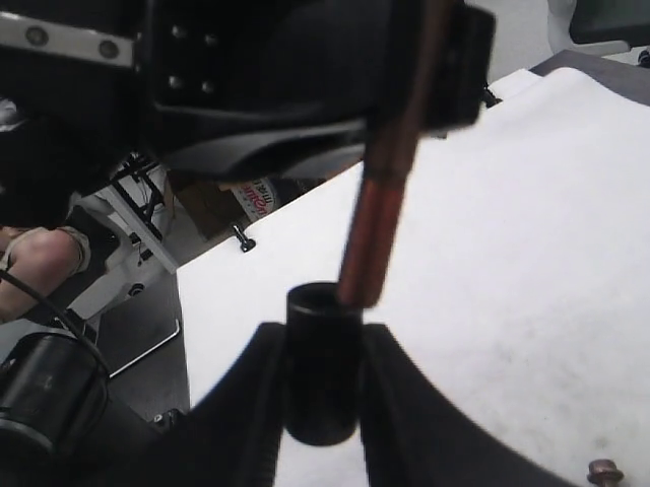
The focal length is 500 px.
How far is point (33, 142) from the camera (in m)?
0.17
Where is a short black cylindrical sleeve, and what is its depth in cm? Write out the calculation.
Position in the image: (322, 364)
Endpoints: (323, 282), (323, 445)
Size in the image = 445 − 282 = 163 px
Actual size ≈ 3.6 cm
Distance = focal length × actual size / size in the image = 500 × 3.6 / 163 = 11.0 cm
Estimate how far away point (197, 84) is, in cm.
12.6
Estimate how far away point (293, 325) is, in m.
0.11
